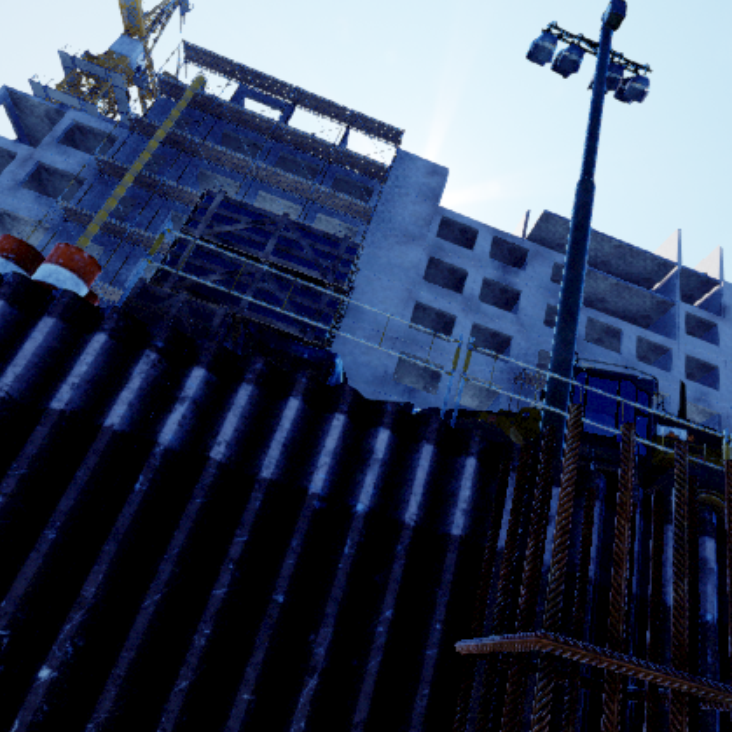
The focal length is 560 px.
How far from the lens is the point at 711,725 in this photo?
16.6 feet

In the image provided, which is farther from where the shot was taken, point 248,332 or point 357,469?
point 248,332

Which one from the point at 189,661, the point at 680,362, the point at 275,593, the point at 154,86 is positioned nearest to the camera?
the point at 189,661

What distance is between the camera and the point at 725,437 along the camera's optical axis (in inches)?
282

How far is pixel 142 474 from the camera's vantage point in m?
5.35

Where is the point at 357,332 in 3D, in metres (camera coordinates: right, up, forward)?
(-0.36, 1.97, 34.69)

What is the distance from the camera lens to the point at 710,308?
43362 millimetres

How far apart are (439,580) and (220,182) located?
38.6 m

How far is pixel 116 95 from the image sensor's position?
5633cm

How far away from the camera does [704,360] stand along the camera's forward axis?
38880 mm

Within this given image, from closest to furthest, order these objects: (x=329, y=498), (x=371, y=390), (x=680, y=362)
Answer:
1. (x=329, y=498)
2. (x=371, y=390)
3. (x=680, y=362)

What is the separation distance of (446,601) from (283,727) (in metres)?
1.76

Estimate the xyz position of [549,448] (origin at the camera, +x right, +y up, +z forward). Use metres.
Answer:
(0.49, -0.22, 1.41)

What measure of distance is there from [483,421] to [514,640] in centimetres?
913

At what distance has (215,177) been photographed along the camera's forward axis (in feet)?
129

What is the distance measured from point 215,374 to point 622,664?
5432mm

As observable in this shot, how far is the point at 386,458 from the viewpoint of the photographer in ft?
19.3

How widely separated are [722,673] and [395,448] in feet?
14.0

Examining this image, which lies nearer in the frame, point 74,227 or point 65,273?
point 65,273

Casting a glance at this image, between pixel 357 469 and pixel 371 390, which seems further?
pixel 371 390

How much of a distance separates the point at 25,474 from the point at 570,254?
7.74 metres

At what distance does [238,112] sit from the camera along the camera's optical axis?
39629 mm

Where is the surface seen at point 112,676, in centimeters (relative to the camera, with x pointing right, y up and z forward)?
(-200, -250, 457)
